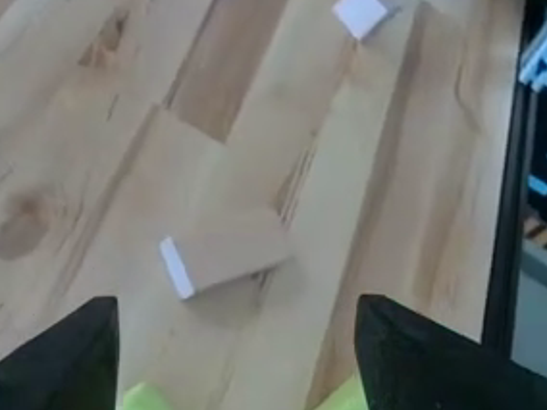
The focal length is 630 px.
A straight line from the tan bar near (x=222, y=255) to the small tan cube near (x=359, y=6) would be 21.2 cm long.
In this image, the depth of the tan bar near (x=222, y=255) is roughly 29.7 cm.
The camera depth at the small tan cube near (x=359, y=6) is 42.1 cm.
Of the surface at (x=453, y=199) and the surface at (x=497, y=74), the camera is closer to the surface at (x=453, y=199).
The distance from the camera to the surface at (x=205, y=326) is 29.2 cm.
The estimated depth of the surface at (x=534, y=74) from the camera is 51.0 cm.
